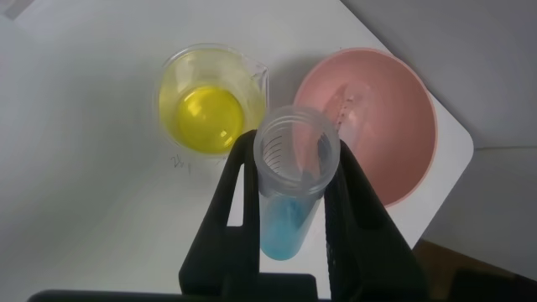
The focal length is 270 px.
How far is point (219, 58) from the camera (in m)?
0.291
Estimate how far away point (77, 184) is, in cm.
25.9
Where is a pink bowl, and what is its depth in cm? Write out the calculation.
Position in the image: (362, 75)
Edge pixels: (328, 57), (427, 170)
Size in pixels = √((427 − 328)² + (170 − 57)²) = 150 px
Real size ≈ 14.4 cm
Depth = focal length × real size / size in pixels = 270 × 14.4 / 150 = 25.9 cm
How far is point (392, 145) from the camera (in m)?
0.297
